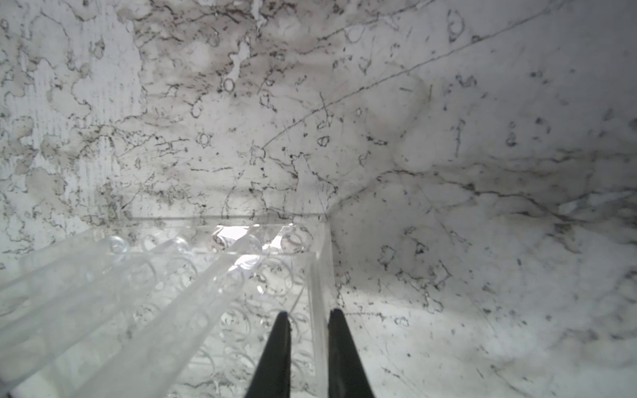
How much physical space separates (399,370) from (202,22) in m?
0.18

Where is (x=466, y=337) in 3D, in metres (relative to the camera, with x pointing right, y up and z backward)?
(0.065, -0.057, -0.124)

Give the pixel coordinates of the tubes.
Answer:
(184,310)

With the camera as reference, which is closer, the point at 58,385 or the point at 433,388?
the point at 433,388

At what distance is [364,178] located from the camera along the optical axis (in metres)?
0.11

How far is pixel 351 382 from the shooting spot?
6.7cm

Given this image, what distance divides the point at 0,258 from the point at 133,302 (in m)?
0.10

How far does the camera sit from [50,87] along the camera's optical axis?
0.12 m

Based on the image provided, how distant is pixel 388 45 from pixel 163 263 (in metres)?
0.15

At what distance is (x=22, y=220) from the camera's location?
0.486 feet

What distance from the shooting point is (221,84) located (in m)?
0.11

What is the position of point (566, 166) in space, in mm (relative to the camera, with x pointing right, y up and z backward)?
(91, 12, -101)

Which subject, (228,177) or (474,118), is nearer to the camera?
(474,118)

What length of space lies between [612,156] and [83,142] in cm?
23.1

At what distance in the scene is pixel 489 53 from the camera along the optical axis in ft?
0.31

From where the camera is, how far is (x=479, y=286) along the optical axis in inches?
4.62

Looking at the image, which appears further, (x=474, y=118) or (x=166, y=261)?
(x=166, y=261)

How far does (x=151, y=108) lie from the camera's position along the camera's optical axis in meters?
0.12
